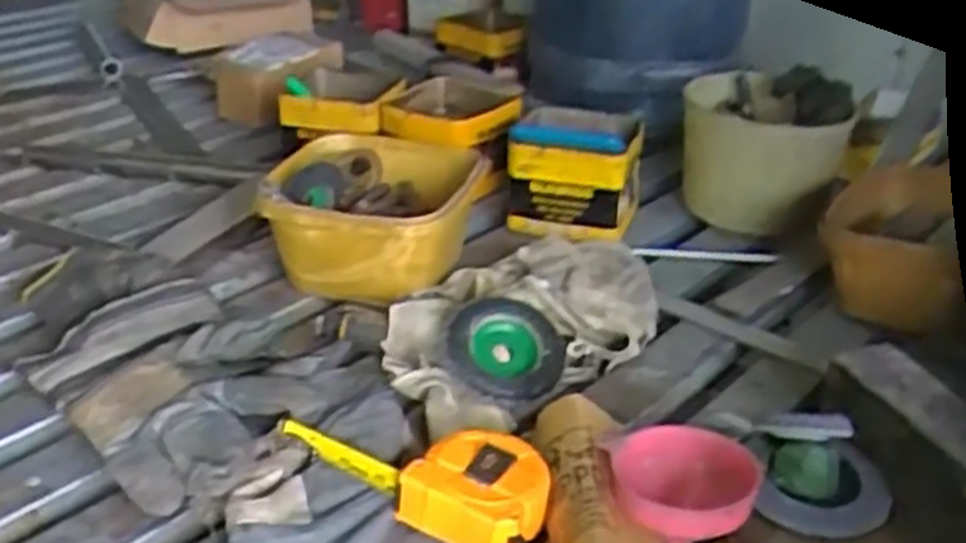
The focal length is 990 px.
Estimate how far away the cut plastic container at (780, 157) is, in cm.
96.9
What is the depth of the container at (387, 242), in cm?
87.2
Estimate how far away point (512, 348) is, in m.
0.73
